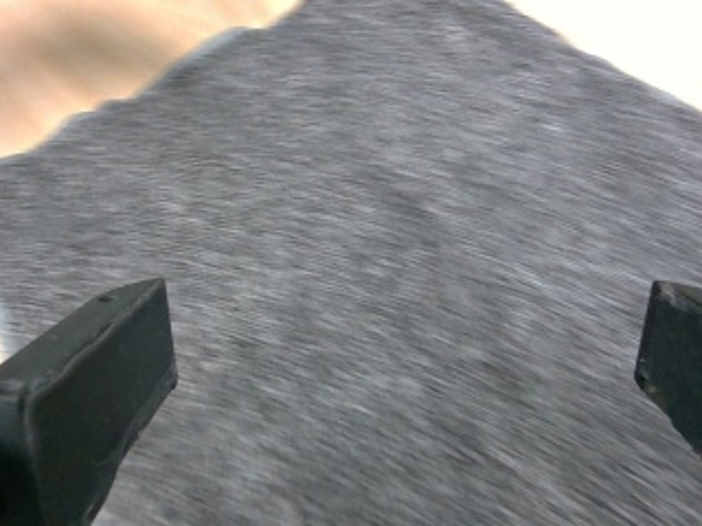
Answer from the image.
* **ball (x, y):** not found
